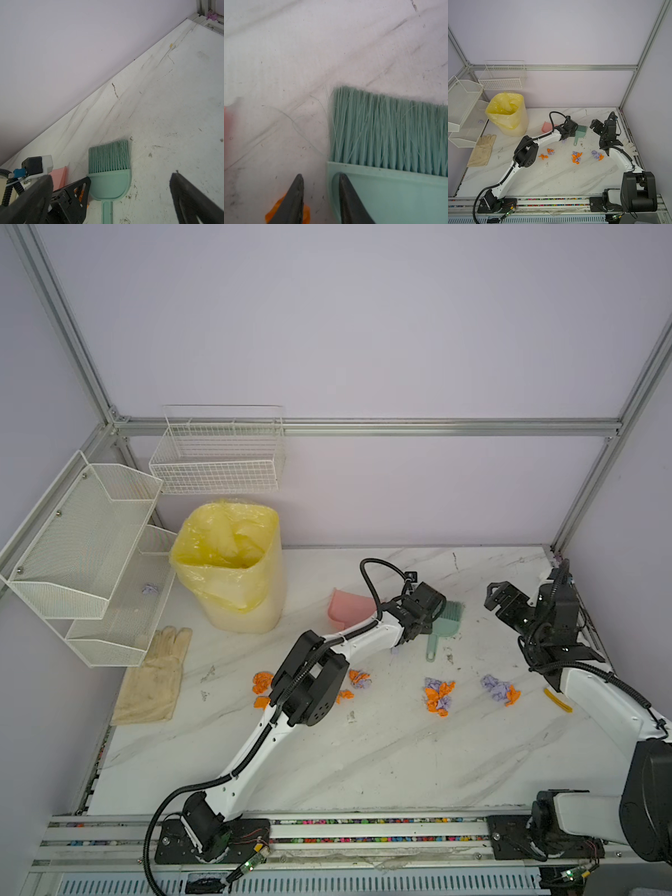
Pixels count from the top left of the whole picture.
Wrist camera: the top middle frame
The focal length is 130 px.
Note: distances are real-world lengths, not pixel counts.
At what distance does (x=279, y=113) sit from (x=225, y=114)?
0.139 feet

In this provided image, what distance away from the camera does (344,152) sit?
11.1 centimetres

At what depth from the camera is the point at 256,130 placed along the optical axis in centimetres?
9.8

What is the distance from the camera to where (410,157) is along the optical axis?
12.3cm

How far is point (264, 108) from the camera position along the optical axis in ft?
0.341

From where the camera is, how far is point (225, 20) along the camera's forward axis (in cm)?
11.2

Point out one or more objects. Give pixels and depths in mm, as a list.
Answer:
- green brush (396, 135): 124 mm

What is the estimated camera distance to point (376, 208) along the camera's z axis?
107 millimetres

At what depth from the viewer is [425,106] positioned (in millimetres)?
141

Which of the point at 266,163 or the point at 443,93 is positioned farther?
the point at 443,93

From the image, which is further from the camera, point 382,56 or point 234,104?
point 382,56

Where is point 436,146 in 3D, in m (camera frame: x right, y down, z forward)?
(0.094, 0.030, 0.131)

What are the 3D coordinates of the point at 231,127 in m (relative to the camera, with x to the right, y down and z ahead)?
(-0.085, 0.012, 0.094)

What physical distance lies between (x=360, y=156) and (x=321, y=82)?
7.3cm

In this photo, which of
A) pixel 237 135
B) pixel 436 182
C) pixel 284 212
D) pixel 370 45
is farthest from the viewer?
pixel 370 45

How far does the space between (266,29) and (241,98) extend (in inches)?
2.83

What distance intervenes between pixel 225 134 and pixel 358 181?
113 millimetres

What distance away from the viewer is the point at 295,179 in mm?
85
